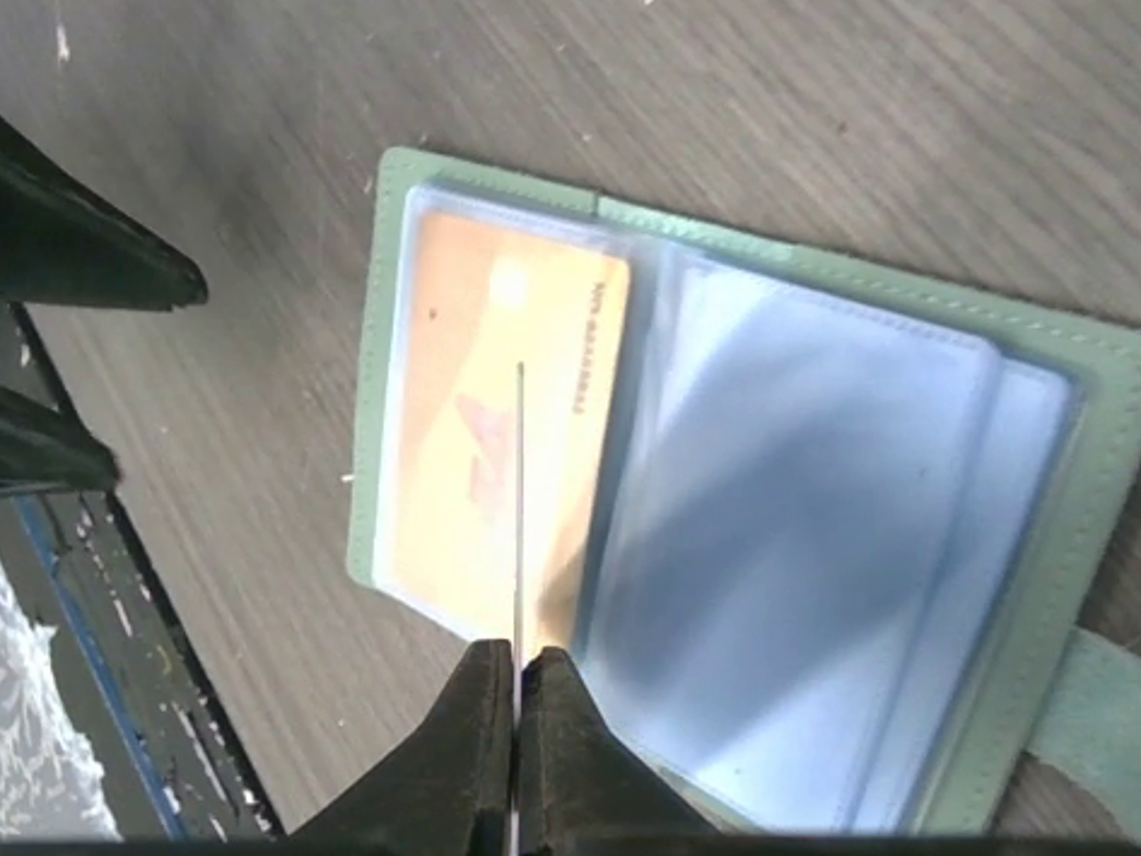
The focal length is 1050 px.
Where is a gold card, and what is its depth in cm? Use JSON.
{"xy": [515, 295], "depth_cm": 20.1}
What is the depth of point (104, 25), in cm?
31.4
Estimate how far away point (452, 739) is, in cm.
10.4
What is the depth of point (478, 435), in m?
0.215
